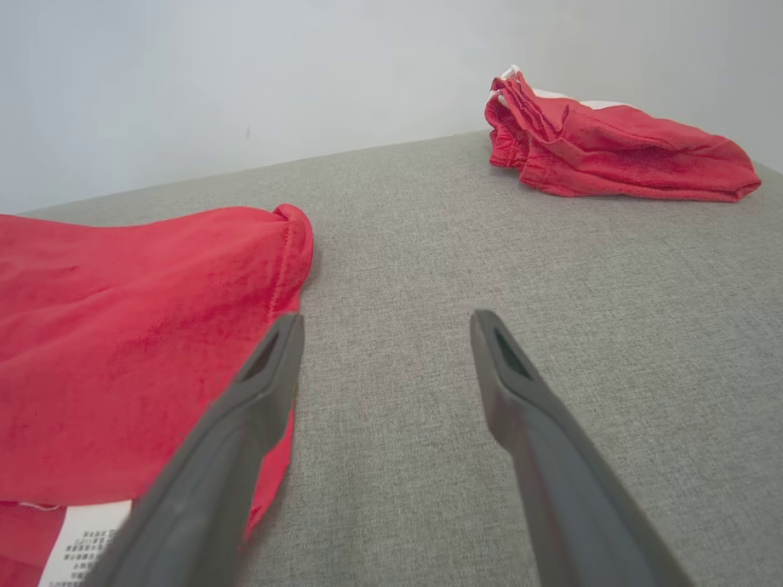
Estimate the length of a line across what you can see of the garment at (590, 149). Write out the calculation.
True size: about 19.7 cm
Opposite edges: (485, 114), (738, 200)
Apparent size = sqrt((738 - 485)^2 + (200 - 114)^2) = 267 px
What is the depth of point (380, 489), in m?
0.159
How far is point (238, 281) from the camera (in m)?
0.214
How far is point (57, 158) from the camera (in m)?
0.564
